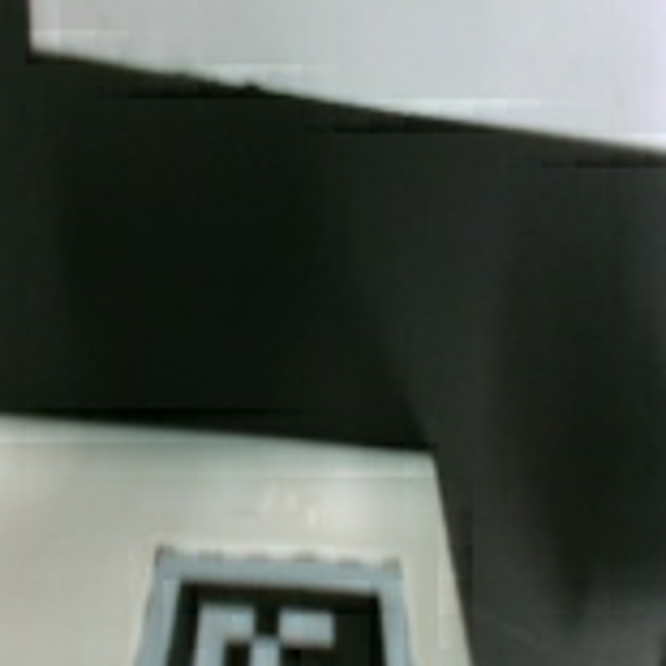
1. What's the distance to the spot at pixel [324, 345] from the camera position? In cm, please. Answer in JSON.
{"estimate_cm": 8.3}
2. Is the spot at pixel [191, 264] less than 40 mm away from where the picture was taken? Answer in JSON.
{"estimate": false}
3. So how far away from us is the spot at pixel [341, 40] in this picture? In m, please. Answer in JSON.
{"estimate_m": 0.075}
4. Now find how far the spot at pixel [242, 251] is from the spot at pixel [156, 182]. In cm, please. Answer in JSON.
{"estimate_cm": 1.1}
